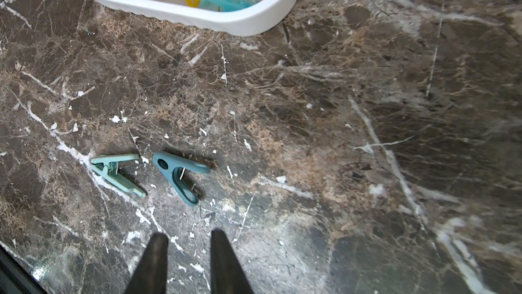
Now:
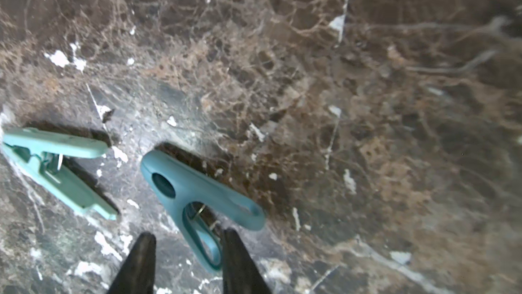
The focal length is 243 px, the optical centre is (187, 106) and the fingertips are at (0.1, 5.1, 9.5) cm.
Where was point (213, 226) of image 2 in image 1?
[193, 187]
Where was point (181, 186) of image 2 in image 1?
[170, 161]
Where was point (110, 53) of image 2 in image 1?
[137, 111]
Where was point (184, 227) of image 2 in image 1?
[176, 187]
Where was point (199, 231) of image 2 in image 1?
[185, 190]
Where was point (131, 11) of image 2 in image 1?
[144, 91]
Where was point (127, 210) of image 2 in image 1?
[151, 190]
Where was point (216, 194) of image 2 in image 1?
[188, 163]
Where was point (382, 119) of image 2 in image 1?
[251, 111]
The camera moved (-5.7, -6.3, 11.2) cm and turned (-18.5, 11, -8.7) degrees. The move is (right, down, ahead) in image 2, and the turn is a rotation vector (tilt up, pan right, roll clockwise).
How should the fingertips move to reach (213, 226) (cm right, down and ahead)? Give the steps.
Match in image 1: (193, 187)
Lens distortion: small
Without the rotation = (193, 187) rotated by (18.5, -11, 8.7) degrees = (141, 103)
Parallax in y = 103 − 226 = -123 px
Pixels from centre = 103 − 106 = -3 px
Depth = (focal length × move down − pixels from centre × move ahead) / parallax = (243 × (-6.3) − (-3) × 11.2) / (-123) = (-1530.9 − (-33.6)) / (-123) = -1497.3 / (-123) = 12.2 cm
Right of the camera ≈ 1.3 cm
Down from the camera ≈ 5.6 cm
From the fingertips = (right, down, depth) − fingertips = (1.3, 5.6, 12.2) − (0.1, 5.1, 9.5) = (1.2, 0.5, 2.7) cm
If I closed now, would that point be between the fingertips? no
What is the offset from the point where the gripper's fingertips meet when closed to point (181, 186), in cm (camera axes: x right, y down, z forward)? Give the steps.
Match in image 1: (170, 161)
Lens distortion: small
Without the rotation = (170, 161) rotated by (18.5, -11, 8.7) degrees = (120, 75)
Parallax in y = 75 − 186 = -111 px
Pixels from centre = 75 − 106 = -31 px
Depth = (focal length × move down − pixels from centre × move ahead) / parallax = (243 × (-6.3) − (-31) × 11.2) / (-111) = (-1530.9 − (-347.2)) / (-111) = -1183.7 / (-111) = 10.7 cm
Right of the camera ≈ -0.2 cm
Down from the camera ≈ 3.2 cm
From the fingertips = (right, down, depth) − fingertips = (-0.2, 3.2, 10.7) − (0.1, 5.1, 9.5) = (-0.3, -1.9, 1.2) cm
If I closed now, would that point be between the fingertips? no
